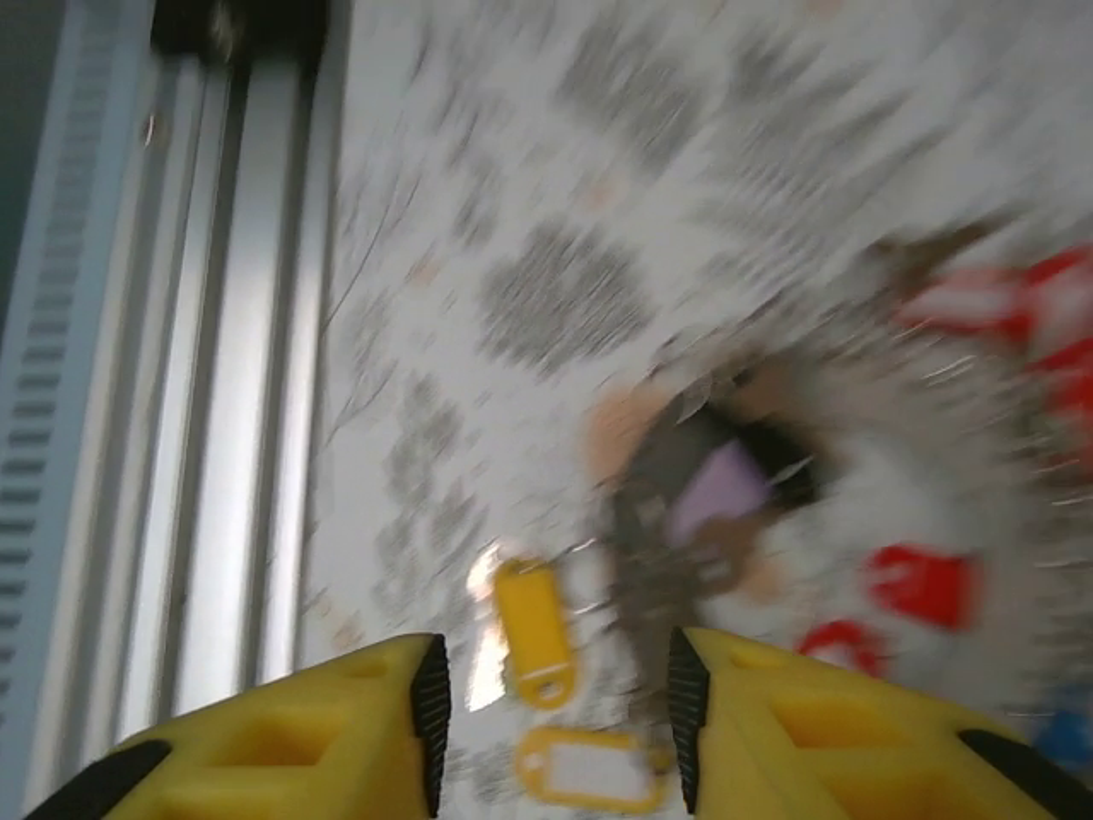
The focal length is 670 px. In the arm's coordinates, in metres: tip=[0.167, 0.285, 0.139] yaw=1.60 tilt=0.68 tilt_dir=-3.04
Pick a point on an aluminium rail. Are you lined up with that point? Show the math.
Aluminium rail: pixel (171, 342)
Spot straight below the gripper: (579, 613)
Error right in the picture ≈ -0.152 m
Error up in the picture ≈ 0.100 m
Picture right, in the arm's axes = (cos(yaw), sin(yaw)) = (cos(1.60), sin(1.60)) = (-0.029, 1.000)
Picture up, in the arm's axes = (-sin(yaw), cos(yaw)) = (-1.000, -0.029)
Move = error right × picture right + error up × picture up = -0.152 × (-0.029, 1.000) + 0.100 × (-1.000, -0.029) = (-0.096, -0.155) m
Goal = tip + move = (0.167, 0.285) + (-0.096, -0.155) = (0.071, 0.130) m
Distance to move = √((-0.096)² + (-0.155)²) = 0.182 m
Lined up (within 0.02 m)? 0.182 ≥ 0.02, so no
